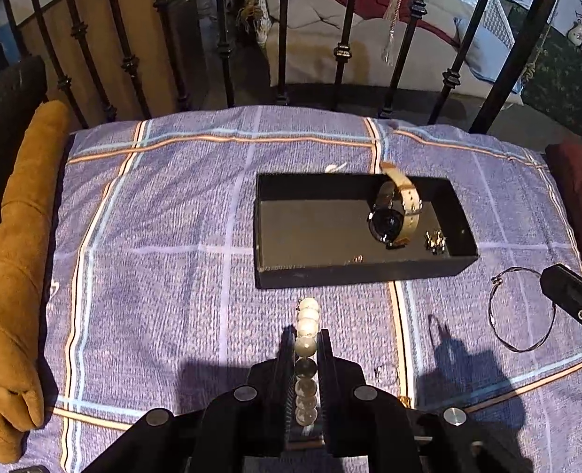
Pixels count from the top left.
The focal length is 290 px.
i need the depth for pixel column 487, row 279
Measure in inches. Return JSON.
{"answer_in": 9.9}

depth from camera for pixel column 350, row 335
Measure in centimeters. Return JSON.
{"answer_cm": 22.5}

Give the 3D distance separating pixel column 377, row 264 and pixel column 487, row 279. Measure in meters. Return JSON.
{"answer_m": 0.146}

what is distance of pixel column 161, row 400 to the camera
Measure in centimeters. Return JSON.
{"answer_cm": 18.4}

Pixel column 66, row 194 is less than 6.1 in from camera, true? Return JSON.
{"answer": false}

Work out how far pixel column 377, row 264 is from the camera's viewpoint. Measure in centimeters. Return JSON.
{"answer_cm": 21.5}

